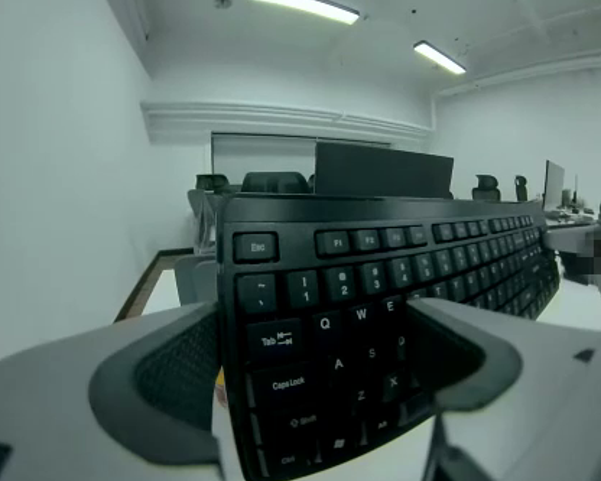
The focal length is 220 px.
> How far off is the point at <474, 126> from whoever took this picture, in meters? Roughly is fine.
~2.91m.
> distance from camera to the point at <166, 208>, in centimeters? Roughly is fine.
~278cm.
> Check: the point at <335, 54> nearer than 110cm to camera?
No.
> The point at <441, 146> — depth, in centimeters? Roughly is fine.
~359cm.
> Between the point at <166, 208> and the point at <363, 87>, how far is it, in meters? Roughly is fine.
~3.69m.
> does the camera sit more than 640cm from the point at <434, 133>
No.
